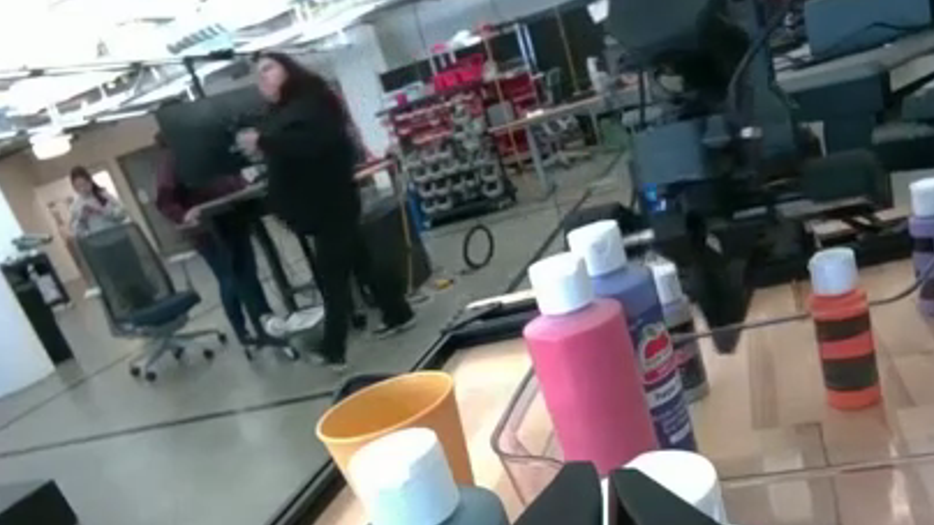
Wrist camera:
If a scanner read this picture from top to bottom, which of the blue bottle near (623, 278) or the cup near (401, 403) would get scanned first?
the blue bottle
Suppose each object is pasted where the other one was. Is the blue bottle near (623, 278) now to the left or right of the cup near (401, 403)?
left
Splitting the photo into two halves along a vertical line through the gripper, is the cup near (401, 403) found in the left or right part?
left
Rotating the picture 90 degrees counterclockwise, which would sit farther right, the blue bottle near (623, 278) or the cup near (401, 403)?
the cup
